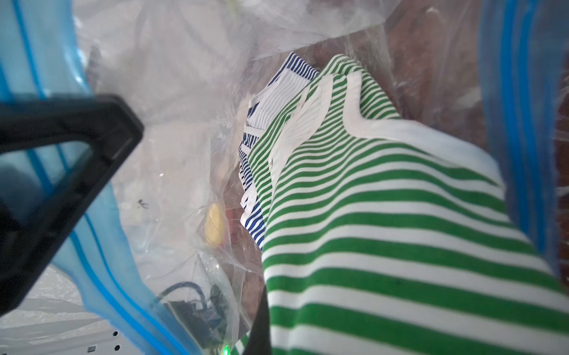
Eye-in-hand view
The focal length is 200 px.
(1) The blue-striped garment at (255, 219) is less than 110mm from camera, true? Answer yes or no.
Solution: No.
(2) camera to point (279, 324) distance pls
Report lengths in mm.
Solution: 69mm.
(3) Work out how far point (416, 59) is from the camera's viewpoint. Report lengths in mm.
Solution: 197mm.
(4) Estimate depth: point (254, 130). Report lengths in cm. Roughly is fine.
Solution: 33cm.
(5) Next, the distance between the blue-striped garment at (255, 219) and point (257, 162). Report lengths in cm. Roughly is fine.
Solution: 7cm.
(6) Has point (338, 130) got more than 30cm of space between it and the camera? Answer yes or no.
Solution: No.
